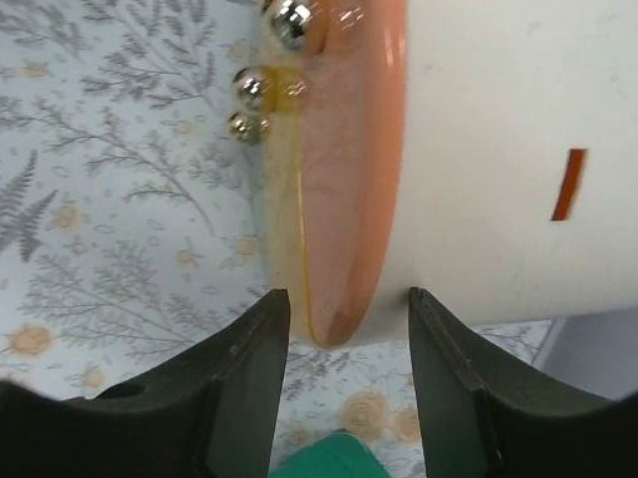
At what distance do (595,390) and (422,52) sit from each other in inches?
14.94

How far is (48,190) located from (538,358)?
0.405 metres

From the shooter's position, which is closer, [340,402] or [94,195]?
[94,195]

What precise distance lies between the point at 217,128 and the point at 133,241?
97 millimetres

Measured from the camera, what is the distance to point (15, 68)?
0.324 meters

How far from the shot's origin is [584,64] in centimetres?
13.2

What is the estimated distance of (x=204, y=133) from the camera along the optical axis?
35.1cm

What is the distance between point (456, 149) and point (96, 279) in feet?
0.904

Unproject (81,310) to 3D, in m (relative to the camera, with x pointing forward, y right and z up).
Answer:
(0.330, -0.154, -0.047)

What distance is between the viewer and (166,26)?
1.136 ft

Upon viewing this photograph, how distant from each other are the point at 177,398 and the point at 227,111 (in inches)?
12.22

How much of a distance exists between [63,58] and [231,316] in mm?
204

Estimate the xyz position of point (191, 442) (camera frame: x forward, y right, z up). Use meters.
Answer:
(0.066, -0.017, -0.027)

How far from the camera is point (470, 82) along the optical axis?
0.126 meters

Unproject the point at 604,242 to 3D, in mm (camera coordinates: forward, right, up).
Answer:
(164, 99, -1)

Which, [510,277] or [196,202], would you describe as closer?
[510,277]

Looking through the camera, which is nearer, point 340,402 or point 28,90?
point 28,90

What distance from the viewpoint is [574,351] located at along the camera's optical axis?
0.428 m

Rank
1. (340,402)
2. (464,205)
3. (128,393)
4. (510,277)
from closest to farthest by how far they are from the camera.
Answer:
(128,393)
(464,205)
(510,277)
(340,402)

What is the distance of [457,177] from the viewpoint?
139 mm

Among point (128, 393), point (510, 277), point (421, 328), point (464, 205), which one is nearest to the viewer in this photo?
point (128, 393)

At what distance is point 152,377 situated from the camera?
0.084m

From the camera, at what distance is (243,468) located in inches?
3.71
